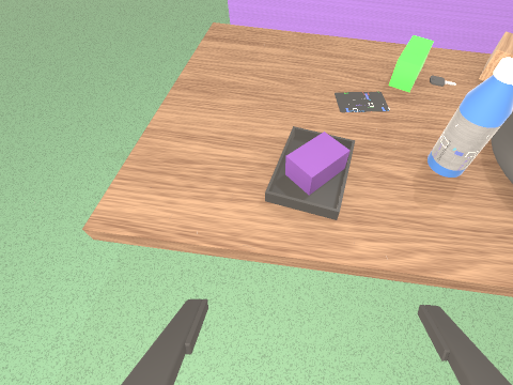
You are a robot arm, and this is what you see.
Question: Need the left-right offset of the card wrt the fingertips. (in inches) A rough figure will do.
Answer: right 4

Question: Along the tool's pointing axis, how far past the tip is the block at pixel column 316, row 163? (in inches) A rough figure will do. Leave out the unit.
Answer: 10

Question: how much left or right till im lined up with the bottle
(in inches) A rough figure will do.
Answer: right 8

Question: Pixel column 286, row 259 within 20 inches of the fingers' ends? Return a boolean.
Answer: True

Question: what's the side-to-side gap from the fingers to pixel column 375, row 248
(in inches) A rough figure will do.
Answer: right 3

Question: In order to align with the block at pixel column 316, row 163, should the arm translate left or right?
Answer: right

Question: What lateral offset do the fingertips have to make up to be aligned with pixel column 150, row 156? (in inches) A rough figure will do.
Answer: left 8

Question: What's the forward offset of the bottle from the fingertips along the tool axis? (in inches) A rough figure will do. Leave out the unit.
Answer: 10

